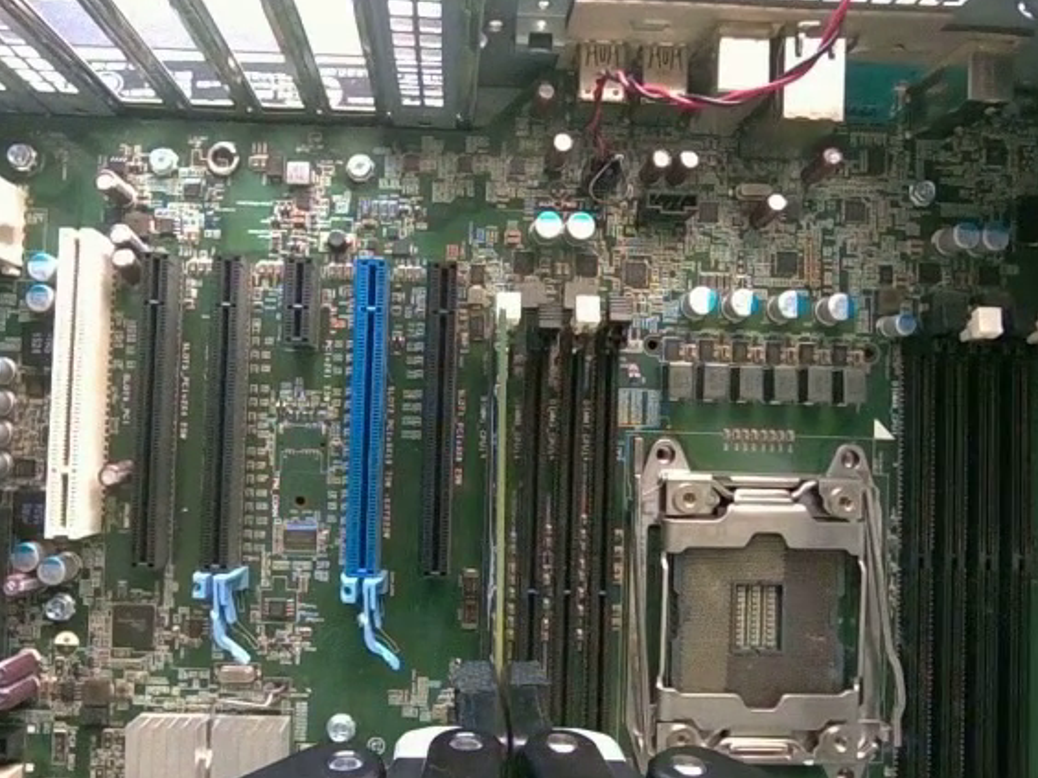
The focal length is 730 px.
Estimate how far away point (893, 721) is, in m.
0.212
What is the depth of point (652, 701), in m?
0.214
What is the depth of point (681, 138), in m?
0.221
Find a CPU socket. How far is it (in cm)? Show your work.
Location: (768, 598)
Edges: (630, 609), (889, 620)
Span in pixels = √((889 − 630)² + (620 − 609)²) = 259 px
Physical span ≈ 7.9 cm
Depth = focal length × physical span / span in pixels = 730 × 7.9 / 259 = 22.3 cm
